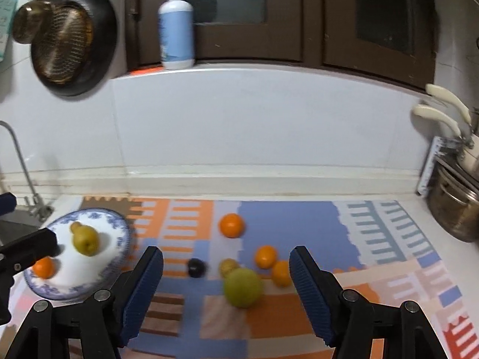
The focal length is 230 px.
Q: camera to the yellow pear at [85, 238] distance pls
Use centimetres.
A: about 29.8 cm
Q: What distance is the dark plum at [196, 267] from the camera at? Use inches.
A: about 11.3 in
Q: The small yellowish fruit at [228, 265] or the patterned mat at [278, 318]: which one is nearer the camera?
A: the patterned mat
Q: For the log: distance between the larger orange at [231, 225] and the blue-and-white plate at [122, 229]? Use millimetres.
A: about 186 mm
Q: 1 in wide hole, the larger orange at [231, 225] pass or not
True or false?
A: false
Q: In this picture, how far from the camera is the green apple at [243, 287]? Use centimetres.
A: about 24.1 cm
